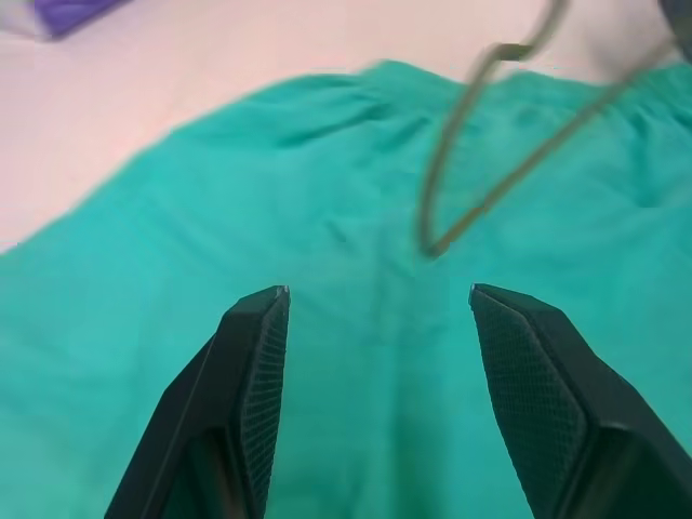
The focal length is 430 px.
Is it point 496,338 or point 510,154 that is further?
point 510,154

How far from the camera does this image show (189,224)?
0.784 ft

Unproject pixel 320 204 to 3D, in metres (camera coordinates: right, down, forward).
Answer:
(-0.014, -0.031, 0.237)

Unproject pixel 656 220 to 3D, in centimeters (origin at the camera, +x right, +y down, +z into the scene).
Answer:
(15.5, -2.1, 21.0)

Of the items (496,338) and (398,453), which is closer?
(496,338)

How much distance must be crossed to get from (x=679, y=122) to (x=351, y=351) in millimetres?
230

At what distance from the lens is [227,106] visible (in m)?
0.278

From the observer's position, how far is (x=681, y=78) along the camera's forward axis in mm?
249

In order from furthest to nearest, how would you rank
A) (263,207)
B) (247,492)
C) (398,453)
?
(263,207) → (398,453) → (247,492)

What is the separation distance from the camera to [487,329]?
0.315ft

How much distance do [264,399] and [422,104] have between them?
245 mm

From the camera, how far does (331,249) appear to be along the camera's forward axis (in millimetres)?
220

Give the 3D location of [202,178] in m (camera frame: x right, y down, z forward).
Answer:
(-0.086, -0.049, 0.254)

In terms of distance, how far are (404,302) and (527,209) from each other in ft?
0.267

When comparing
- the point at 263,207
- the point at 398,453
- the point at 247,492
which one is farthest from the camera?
the point at 263,207

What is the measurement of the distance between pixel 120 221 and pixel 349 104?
15.8cm

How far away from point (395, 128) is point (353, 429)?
181mm

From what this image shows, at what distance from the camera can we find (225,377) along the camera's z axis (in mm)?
67

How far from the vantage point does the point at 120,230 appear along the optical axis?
0.243 meters

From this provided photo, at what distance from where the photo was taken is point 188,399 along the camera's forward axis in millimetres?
65

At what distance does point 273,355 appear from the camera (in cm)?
8.2

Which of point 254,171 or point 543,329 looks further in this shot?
point 254,171
